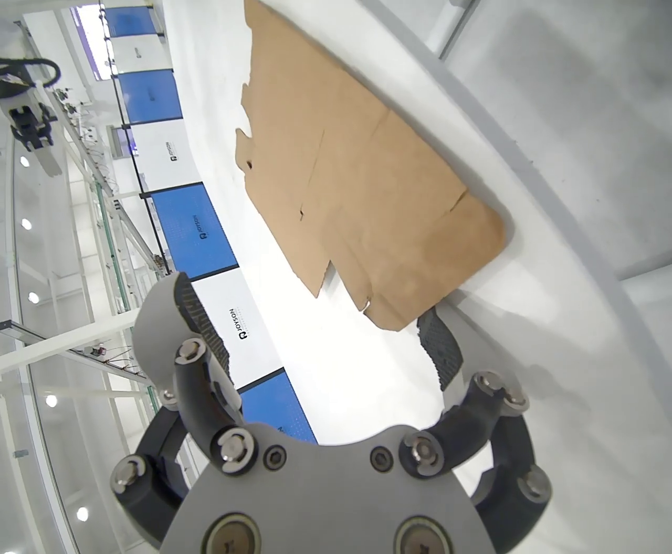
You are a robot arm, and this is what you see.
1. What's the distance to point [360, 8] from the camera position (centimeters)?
9.5 centimeters
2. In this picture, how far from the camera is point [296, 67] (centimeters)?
13.0 centimeters
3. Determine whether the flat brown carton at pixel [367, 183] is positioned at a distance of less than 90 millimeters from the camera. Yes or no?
No
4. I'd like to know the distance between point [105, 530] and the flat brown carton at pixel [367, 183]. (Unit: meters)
6.139 meters
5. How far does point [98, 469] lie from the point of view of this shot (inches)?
147.6 inches
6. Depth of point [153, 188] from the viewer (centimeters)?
326.4 centimeters
